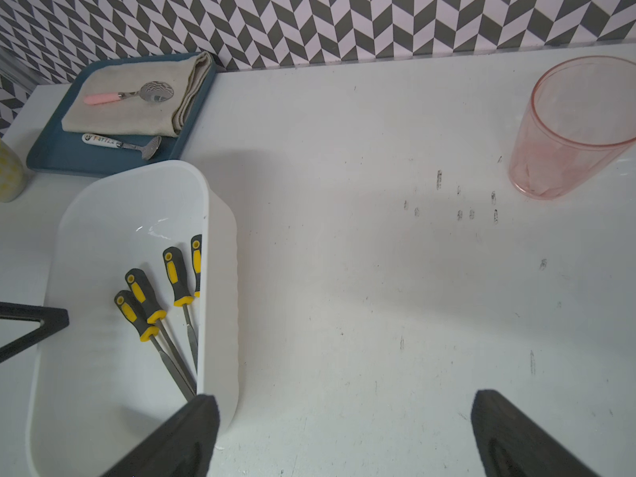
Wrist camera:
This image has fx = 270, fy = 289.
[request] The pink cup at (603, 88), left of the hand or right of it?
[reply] right
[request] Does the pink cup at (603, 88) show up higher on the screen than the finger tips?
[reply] yes
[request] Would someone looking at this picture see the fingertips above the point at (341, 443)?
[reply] yes
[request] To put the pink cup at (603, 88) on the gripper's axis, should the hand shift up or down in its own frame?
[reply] up
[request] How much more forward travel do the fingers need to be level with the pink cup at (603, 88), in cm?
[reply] 16.2 cm
